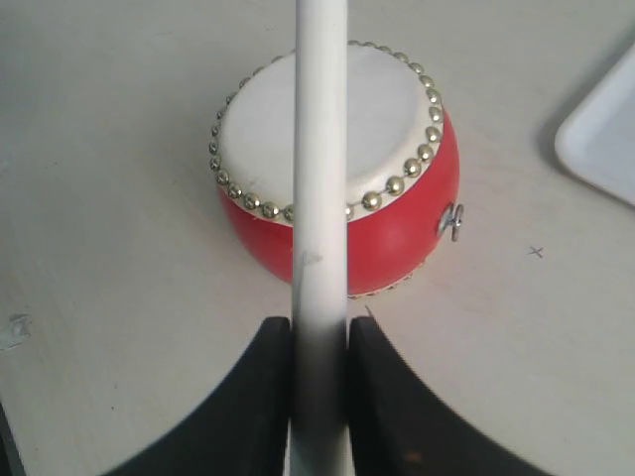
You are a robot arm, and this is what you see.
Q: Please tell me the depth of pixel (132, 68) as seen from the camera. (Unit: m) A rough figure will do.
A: roughly 0.52 meters
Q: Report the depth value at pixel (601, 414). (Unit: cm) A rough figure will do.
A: roughly 25 centimeters
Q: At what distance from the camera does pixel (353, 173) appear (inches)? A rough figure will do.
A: roughly 9 inches
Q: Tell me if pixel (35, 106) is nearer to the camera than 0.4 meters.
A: no
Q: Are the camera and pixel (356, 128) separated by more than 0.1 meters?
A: yes
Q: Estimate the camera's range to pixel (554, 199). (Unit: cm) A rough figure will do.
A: roughly 32 centimeters
